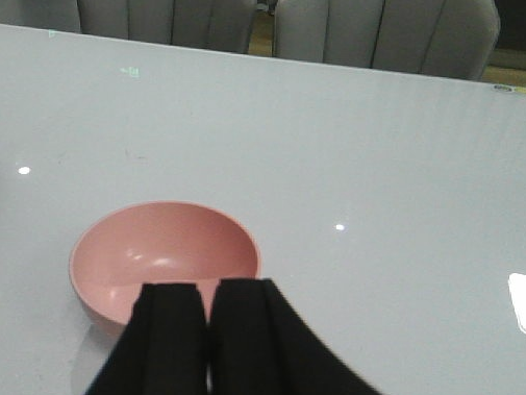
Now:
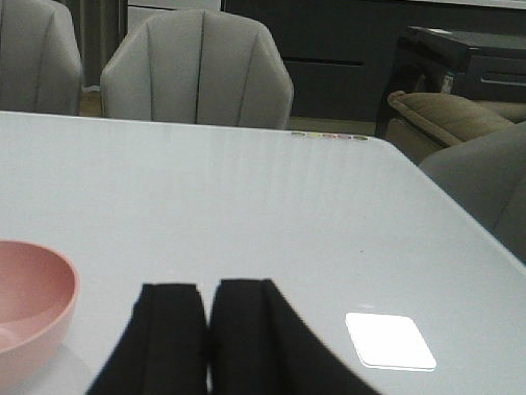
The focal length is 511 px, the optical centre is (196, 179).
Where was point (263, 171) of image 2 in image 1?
[455, 135]
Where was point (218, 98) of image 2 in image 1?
[403, 33]
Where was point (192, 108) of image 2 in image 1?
[371, 44]
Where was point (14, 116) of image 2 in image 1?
[190, 52]
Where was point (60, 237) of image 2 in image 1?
[234, 193]
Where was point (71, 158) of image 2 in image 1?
[244, 105]
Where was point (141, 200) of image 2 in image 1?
[314, 160]
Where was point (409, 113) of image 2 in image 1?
out of view
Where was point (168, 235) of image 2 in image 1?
[342, 204]
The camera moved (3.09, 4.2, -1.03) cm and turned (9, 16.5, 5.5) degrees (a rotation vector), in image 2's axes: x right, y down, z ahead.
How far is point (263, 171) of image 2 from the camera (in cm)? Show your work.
Same point in image 1: (455, 135)
Lens distortion: small
Corrected for the turn = (455, 135) rotated by (-9, -16.5, -5.5) degrees = (288, 201)
Parallax in y = 201 − 171 = 30 px
Pixels from centre = 201 − 179 = 22 px
Depth = (focal length × move down − pixels from centre × move ahead) ÷ parallax = (511 × 4.2 − 22 × (-1.03)) ÷ 30 = (2146.2 − (-22.66)) ÷ 30 = 2168.86 ÷ 30 = 72.3 cm
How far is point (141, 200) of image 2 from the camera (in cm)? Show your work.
Same point in image 1: (314, 160)
Lens distortion: small
Corrected for the turn = (314, 160) rotated by (-9, -16.5, -5.5) degrees = (166, 236)
Parallax in y = 236 − 200 = 36 px
Pixels from centre = 236 − 179 = 57 px
Depth = (focal length × move down − pixels from centre × move ahead) ÷ parallax = (511 × 4.2 − 57 × (-1.03)) ÷ 36 = (2146.2 − (-58.71)) ÷ 36 = 2204.91 ÷ 36 = 61.2 cm
